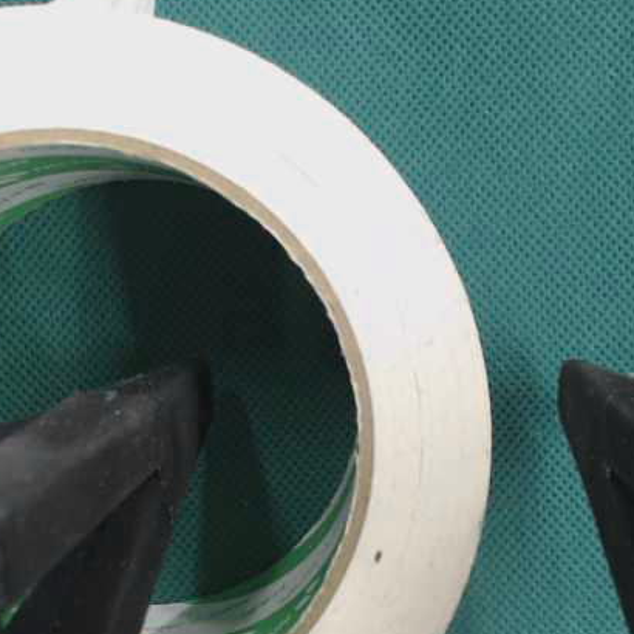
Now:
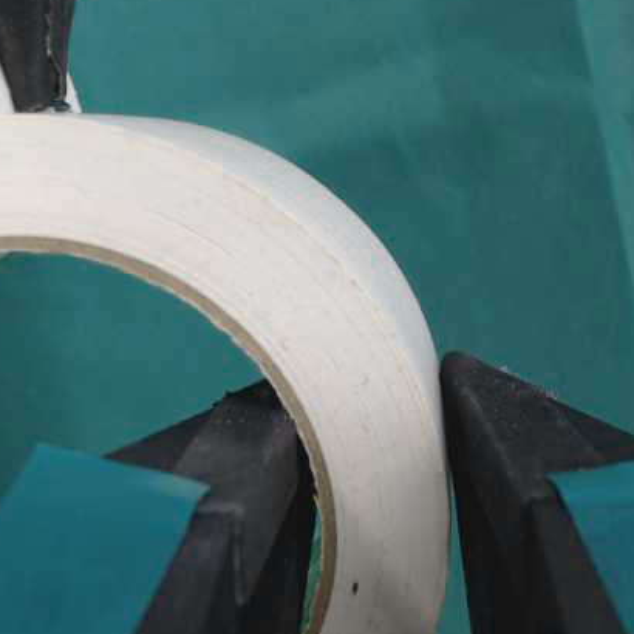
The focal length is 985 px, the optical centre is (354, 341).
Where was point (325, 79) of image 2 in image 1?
out of view
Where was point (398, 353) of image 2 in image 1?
moved
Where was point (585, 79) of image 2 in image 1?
out of view
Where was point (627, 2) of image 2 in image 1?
out of view
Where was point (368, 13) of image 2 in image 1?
out of view
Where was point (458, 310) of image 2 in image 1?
hidden
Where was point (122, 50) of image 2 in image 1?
out of view
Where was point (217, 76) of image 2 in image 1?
out of view
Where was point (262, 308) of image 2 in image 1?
moved
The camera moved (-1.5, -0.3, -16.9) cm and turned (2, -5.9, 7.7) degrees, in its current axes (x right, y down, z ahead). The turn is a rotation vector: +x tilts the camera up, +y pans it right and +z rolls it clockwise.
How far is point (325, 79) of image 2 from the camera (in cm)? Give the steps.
Same point in image 1: out of view, so can't triangulate
Estimated depth ≈ 37.0 cm
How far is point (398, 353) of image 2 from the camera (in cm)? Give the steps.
Same point in image 1: it moved, so can't triangulate
Estimated depth ≈ 12.1 cm
